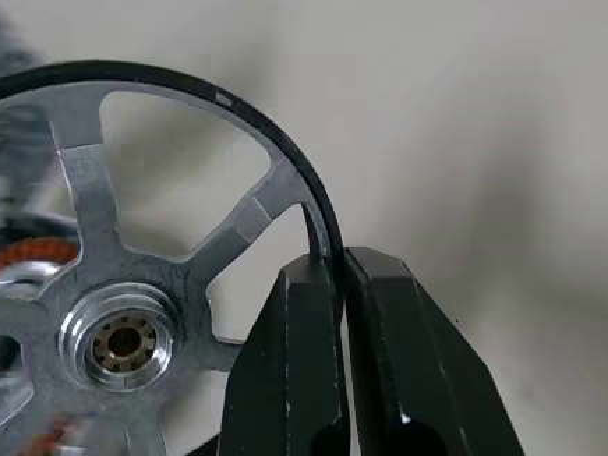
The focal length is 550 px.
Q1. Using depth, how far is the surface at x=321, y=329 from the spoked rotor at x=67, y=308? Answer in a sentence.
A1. A string stretched from the surface at x=321, y=329 to the spoked rotor at x=67, y=308 would measure 4.2 cm.

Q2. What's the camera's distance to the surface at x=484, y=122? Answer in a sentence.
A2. The camera is separated from the surface at x=484, y=122 by 16.0 cm.

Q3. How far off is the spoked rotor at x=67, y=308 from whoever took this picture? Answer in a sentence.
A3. The camera's distance to the spoked rotor at x=67, y=308 comes out to 8.6 cm.

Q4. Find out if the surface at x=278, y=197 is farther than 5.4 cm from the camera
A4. yes

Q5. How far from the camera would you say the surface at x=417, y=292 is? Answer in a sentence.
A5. From the look of it, the surface at x=417, y=292 is 7.9 cm from the camera.

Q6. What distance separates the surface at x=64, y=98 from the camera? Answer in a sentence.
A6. Relative to the camera, the surface at x=64, y=98 sits at a depth of 7.9 cm.

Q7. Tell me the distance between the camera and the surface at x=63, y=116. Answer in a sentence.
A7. The estimated depth of the surface at x=63, y=116 from the camera is 8.0 cm.

